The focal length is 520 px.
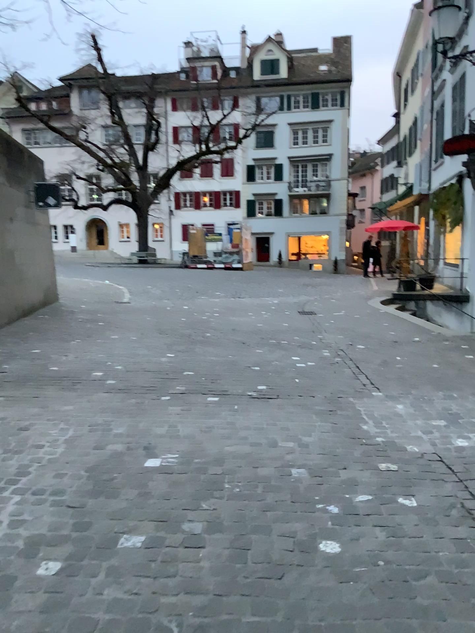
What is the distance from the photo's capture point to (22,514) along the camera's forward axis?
2.56 metres

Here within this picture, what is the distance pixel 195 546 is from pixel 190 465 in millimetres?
886

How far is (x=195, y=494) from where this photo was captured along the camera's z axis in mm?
2807

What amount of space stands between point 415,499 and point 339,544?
667 millimetres

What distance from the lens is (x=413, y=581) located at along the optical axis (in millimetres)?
2109

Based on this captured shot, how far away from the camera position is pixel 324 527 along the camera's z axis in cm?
252

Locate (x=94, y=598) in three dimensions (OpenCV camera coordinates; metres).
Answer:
(-0.53, 1.08, 1.96)

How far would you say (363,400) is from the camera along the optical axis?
4.59 metres

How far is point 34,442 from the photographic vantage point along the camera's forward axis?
3512 millimetres

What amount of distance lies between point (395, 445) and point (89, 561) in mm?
2201

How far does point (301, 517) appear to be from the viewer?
261 centimetres

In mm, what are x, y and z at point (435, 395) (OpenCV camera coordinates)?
(1788, 774, 4711)

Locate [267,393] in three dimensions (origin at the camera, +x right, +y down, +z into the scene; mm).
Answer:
(280, 764, 4785)

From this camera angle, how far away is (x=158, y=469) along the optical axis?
10.2 ft

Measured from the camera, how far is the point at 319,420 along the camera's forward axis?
4066mm

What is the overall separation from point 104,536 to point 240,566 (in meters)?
0.64
